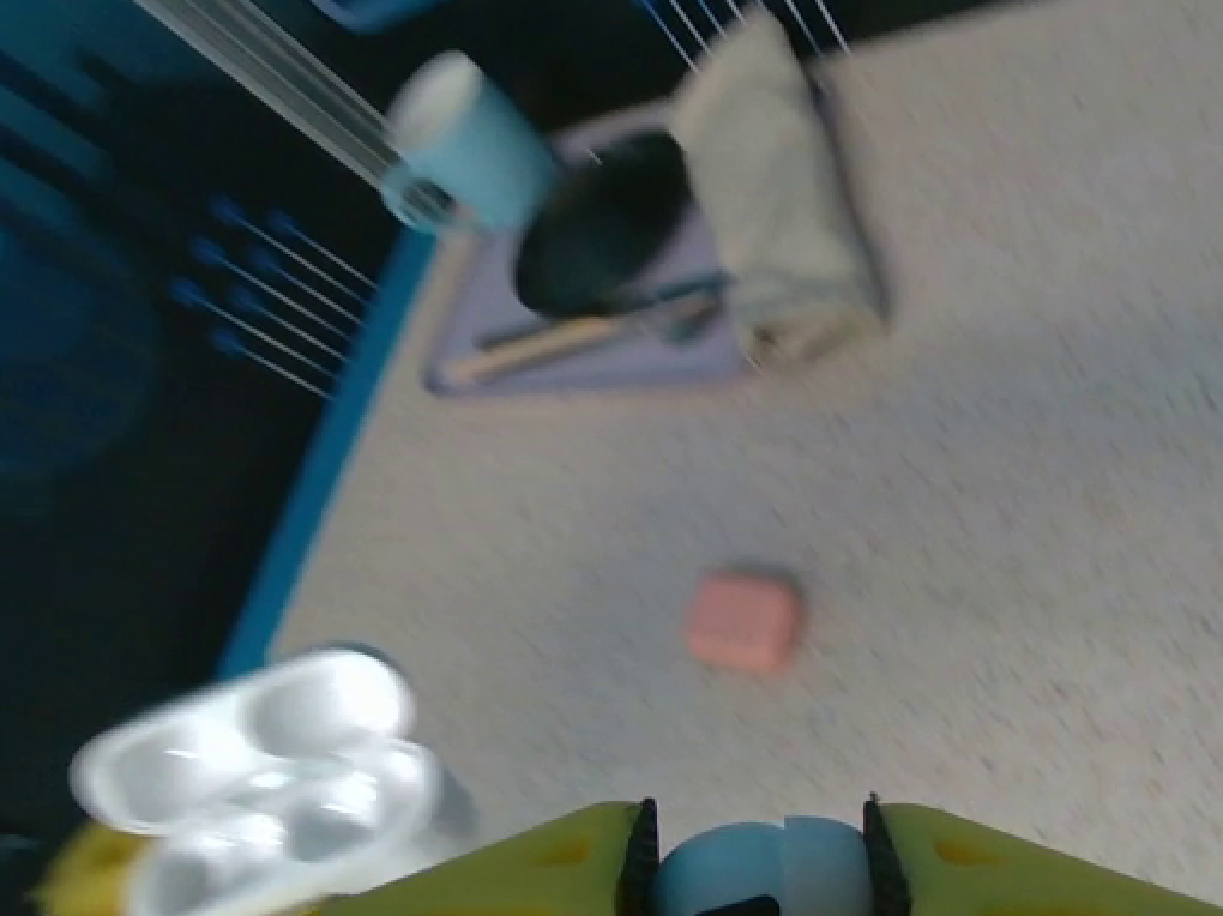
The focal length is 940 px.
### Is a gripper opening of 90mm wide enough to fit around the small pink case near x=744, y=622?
Yes.

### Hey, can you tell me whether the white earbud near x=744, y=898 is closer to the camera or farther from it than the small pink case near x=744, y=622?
closer

